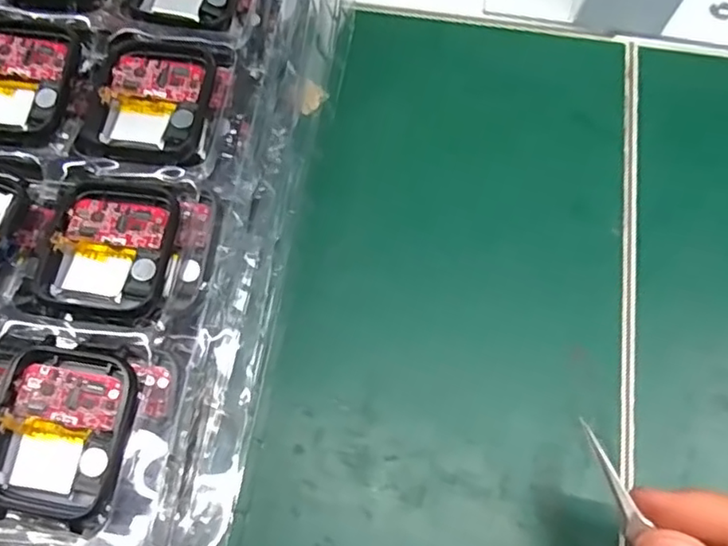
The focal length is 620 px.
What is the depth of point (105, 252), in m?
0.185
